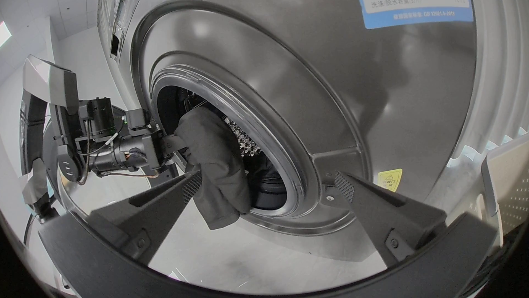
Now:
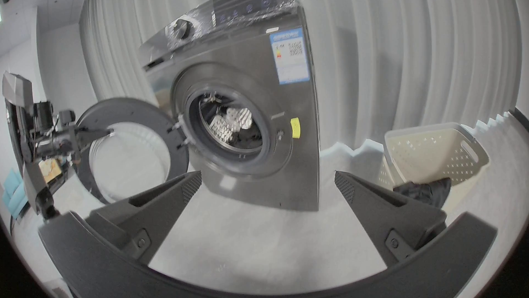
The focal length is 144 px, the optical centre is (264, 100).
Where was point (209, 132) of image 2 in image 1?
hidden
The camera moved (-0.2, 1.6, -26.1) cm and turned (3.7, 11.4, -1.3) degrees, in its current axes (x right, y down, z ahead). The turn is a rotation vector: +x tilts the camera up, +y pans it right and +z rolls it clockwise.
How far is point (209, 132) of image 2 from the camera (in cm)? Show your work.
Same point in image 1: hidden, so can't triangulate
Depth ≈ 58.8 cm
